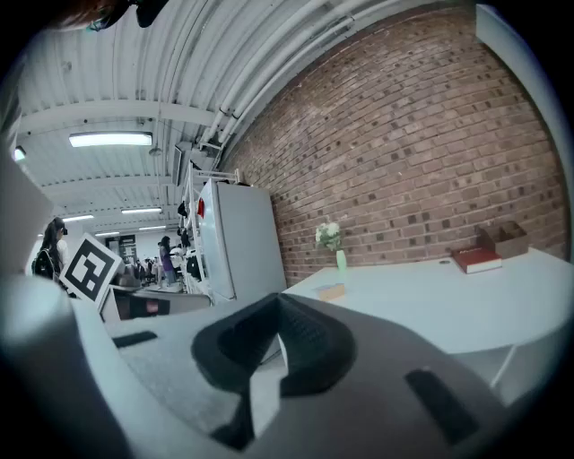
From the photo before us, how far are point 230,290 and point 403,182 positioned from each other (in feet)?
3.959

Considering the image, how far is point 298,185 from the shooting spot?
1.061 m

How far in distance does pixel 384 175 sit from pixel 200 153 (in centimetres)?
231.1

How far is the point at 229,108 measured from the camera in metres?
1.191

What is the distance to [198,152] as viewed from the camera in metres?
1.716

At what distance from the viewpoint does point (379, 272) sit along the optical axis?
1.903ft

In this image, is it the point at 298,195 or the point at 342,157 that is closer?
the point at 342,157

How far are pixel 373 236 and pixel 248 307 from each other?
32.66 inches

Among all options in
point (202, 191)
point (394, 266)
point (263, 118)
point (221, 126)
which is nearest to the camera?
point (394, 266)

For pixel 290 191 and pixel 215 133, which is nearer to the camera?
pixel 290 191

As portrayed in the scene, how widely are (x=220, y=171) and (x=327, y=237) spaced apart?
231.1 cm

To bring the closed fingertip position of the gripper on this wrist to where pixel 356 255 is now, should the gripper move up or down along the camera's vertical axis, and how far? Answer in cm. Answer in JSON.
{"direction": "down", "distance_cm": 11.5}

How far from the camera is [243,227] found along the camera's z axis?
0.980 m

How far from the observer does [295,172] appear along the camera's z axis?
1.064 metres

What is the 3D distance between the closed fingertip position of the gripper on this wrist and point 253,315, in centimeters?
2.9

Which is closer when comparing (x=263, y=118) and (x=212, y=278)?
(x=212, y=278)

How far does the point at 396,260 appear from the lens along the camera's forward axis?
606 mm

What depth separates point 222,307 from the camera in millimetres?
80

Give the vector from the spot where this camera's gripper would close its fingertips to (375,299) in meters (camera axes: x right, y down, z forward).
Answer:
(0.332, 0.191, 0.274)

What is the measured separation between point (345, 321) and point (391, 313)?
40.7 cm

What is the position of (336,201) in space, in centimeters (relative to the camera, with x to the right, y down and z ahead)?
(36.7, -18.6, 84.7)

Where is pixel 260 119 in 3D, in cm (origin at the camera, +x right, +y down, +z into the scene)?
(-24.3, -129.3, 132.8)

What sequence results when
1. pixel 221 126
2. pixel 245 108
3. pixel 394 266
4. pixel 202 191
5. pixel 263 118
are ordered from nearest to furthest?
pixel 394 266, pixel 202 191, pixel 245 108, pixel 263 118, pixel 221 126

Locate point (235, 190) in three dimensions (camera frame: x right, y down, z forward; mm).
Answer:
(-350, -297, 984)

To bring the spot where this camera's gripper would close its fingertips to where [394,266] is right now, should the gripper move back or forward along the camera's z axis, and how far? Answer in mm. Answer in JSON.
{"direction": "forward", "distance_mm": 479}

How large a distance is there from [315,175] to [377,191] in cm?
44.5

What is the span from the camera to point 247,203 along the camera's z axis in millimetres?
1043
